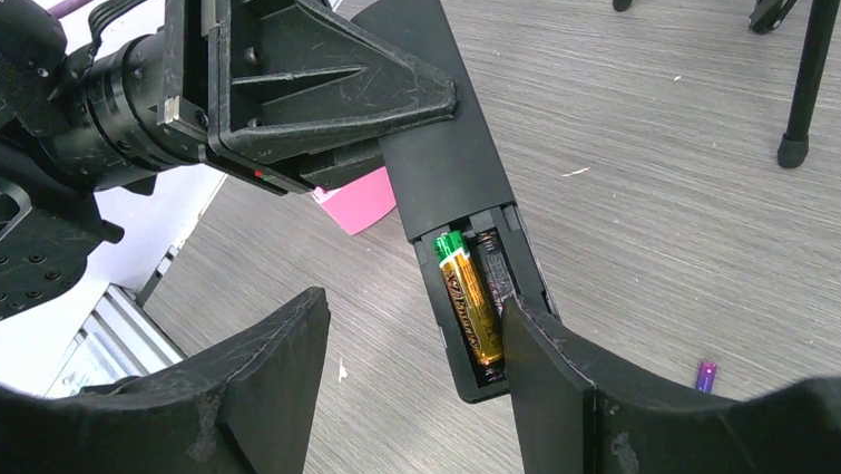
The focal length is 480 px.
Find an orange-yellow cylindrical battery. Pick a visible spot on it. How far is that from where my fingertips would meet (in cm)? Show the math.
Where the fingertips would meet: at (413, 302), depth ≈ 14.9 cm
Orange-yellow cylindrical battery: at (471, 302), depth ≈ 14.9 cm
Ahead = object depth - fingertip depth = 14.9 - 14.9 = 0.0 cm
Right of the fingertips ≈ 1.8 cm
Down from the fingertips ≈ 0.0 cm
Straight-line distance = sqrt(ahead^2 + right^2 + down^2) = sqrt(0.0^2 + 1.8^2 + 0.0^2) = 1.8 cm
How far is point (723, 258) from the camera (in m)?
0.368
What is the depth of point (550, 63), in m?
0.496
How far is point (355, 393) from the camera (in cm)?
46.0
